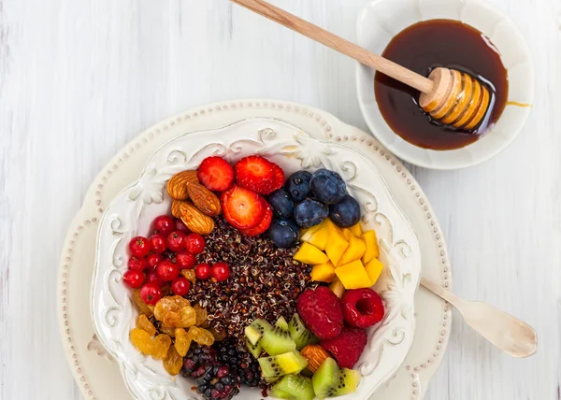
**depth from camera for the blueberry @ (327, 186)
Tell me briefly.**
The z-distance from the camera to the blueberry @ (327, 186) is 0.426 meters.

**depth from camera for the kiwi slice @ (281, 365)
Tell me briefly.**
The z-distance from the camera to the kiwi slice @ (281, 365) is 0.423 meters.

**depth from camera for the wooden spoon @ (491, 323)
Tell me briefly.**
The z-distance from the camera to the wooden spoon @ (491, 323) is 0.455 meters.

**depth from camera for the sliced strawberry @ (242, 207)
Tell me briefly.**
The z-distance from the camera to the sliced strawberry @ (242, 207) is 0.434 meters.

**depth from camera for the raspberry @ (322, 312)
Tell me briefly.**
The z-distance from the camera to the raspberry @ (322, 312) is 0.423 meters.

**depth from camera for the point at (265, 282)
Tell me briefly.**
The z-distance from the camera to the point at (265, 282) is 0.435 meters.

